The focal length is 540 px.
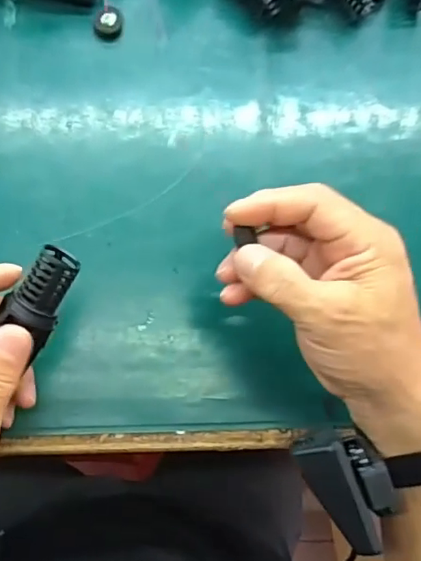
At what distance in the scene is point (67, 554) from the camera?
1.351ft

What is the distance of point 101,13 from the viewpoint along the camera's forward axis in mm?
396

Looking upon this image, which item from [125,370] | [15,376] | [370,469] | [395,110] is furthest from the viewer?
[395,110]

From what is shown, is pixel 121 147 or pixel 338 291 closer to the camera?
pixel 338 291

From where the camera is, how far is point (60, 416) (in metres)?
0.34

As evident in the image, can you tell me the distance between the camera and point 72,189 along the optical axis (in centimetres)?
37.2

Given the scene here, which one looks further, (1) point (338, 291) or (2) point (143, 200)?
(2) point (143, 200)

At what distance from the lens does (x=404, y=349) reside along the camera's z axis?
0.932 ft

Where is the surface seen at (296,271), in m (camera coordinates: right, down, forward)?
(0.043, -0.003, 0.290)

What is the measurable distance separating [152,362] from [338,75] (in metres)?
0.25

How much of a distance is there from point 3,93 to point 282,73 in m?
0.20

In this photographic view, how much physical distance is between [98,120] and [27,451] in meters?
0.23

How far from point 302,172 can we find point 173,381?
0.574 ft

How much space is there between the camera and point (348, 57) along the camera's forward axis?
44.1 cm

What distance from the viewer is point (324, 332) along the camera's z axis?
28.0cm

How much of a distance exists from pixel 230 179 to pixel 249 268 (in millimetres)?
123

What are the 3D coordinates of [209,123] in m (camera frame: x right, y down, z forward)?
(-0.003, -0.110, 0.404)

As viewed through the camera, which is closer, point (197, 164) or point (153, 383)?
point (153, 383)

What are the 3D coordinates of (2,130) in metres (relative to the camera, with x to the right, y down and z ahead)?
(-0.144, -0.102, 0.370)

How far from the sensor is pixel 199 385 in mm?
364

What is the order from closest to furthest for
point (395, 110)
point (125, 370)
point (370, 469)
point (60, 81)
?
point (370, 469)
point (125, 370)
point (60, 81)
point (395, 110)

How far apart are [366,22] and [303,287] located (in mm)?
269

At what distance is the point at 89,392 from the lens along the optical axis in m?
0.34
